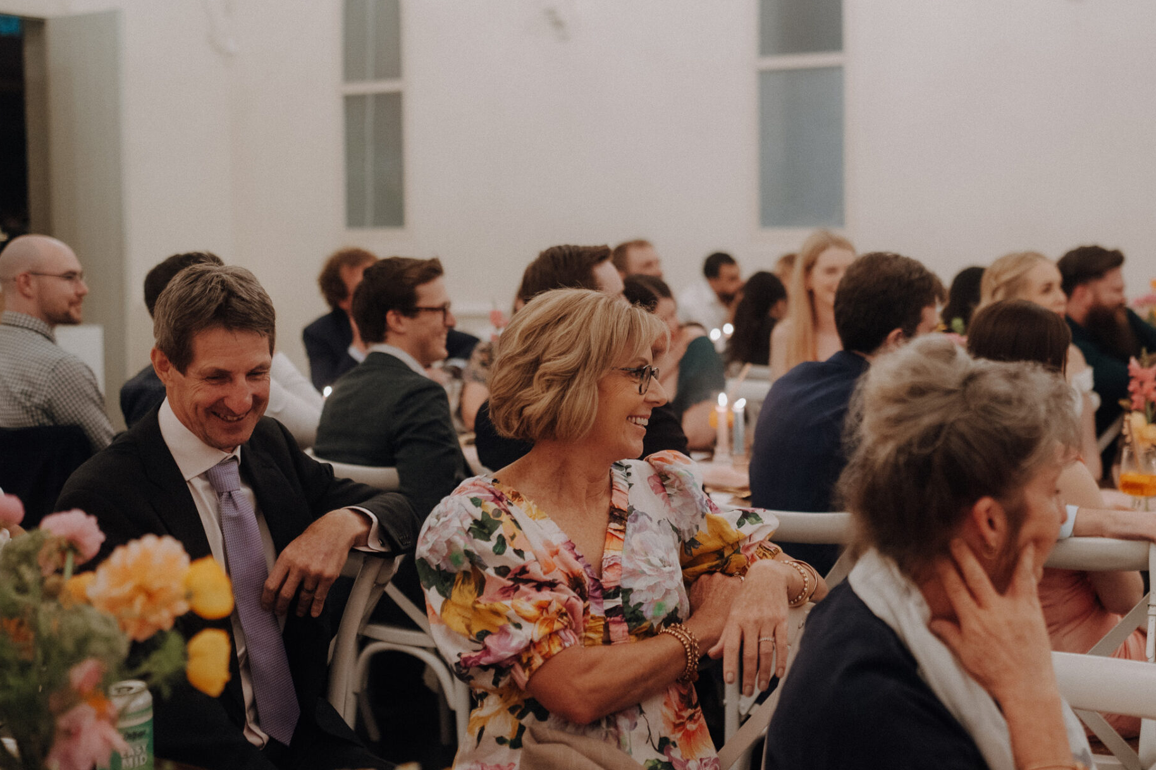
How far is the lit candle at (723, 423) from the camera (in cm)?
438.9
